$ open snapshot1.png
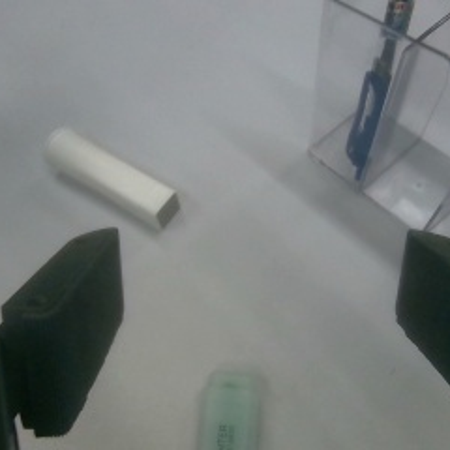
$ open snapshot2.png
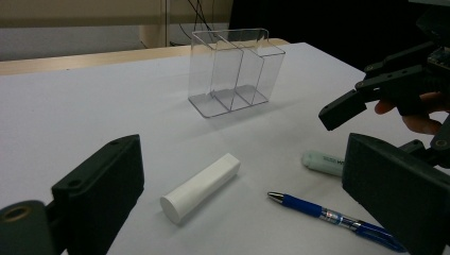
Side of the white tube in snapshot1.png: left.
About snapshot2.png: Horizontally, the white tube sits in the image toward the right.
